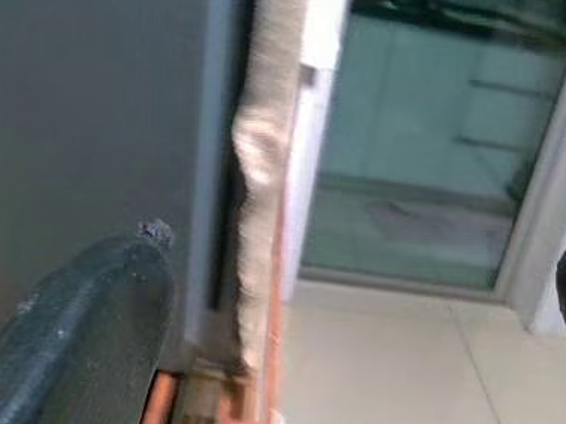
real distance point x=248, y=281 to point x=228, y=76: 9.4 centimetres.
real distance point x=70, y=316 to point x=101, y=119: 19.6 centimetres.
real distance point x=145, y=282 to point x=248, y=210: 18.8 centimetres.
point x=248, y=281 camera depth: 28.3 centimetres.
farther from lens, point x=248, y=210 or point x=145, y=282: Point x=248, y=210.
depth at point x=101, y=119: 25.3 centimetres.
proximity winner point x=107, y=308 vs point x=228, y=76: Point x=107, y=308.
